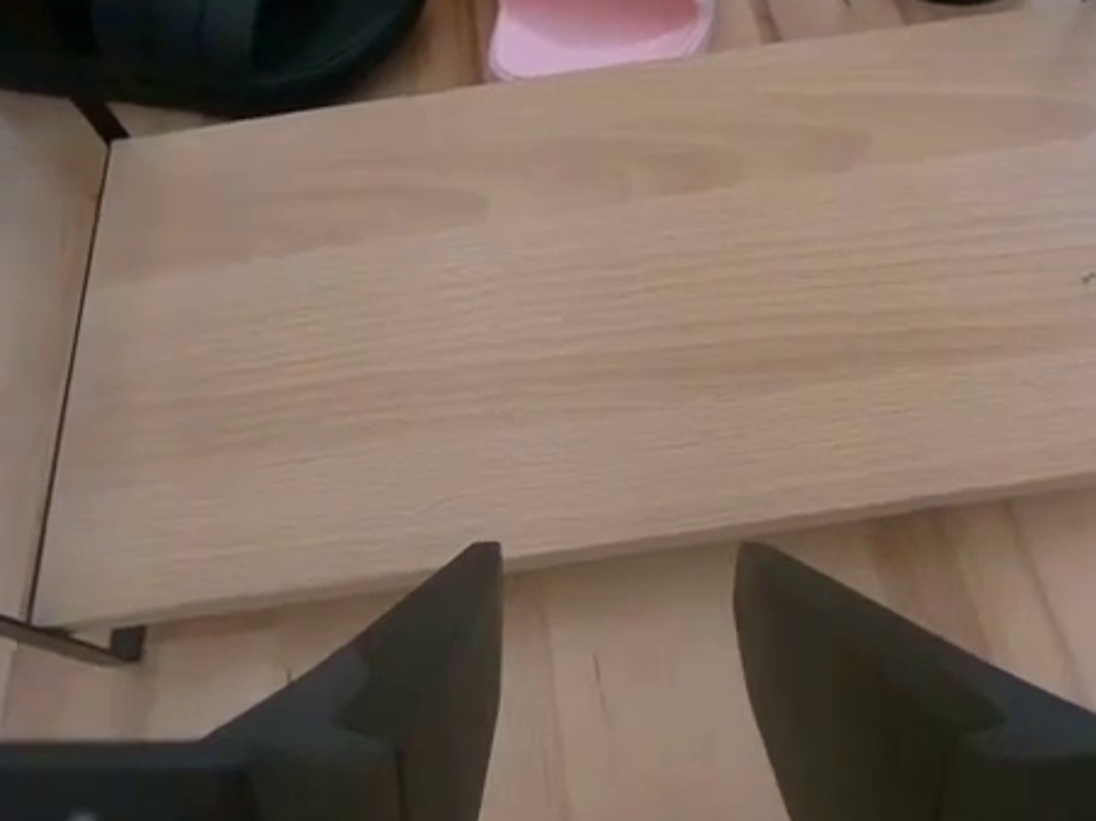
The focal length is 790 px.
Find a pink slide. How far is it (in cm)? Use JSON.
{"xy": [569, 30], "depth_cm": 35.7}
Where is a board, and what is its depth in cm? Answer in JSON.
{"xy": [791, 285], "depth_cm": 26.0}
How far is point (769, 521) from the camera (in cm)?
22.6
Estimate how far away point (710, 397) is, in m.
0.243
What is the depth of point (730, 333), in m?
0.253
